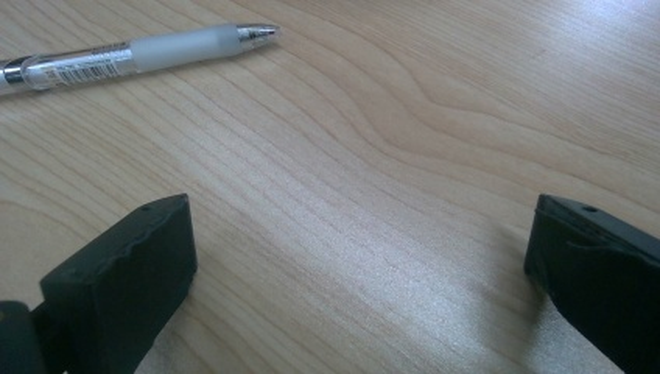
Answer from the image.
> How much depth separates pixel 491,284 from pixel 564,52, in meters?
0.039 m
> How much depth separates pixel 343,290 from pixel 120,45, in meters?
0.028 m
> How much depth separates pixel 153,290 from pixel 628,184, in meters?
0.041 m
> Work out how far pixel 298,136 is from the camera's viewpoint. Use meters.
0.116 m
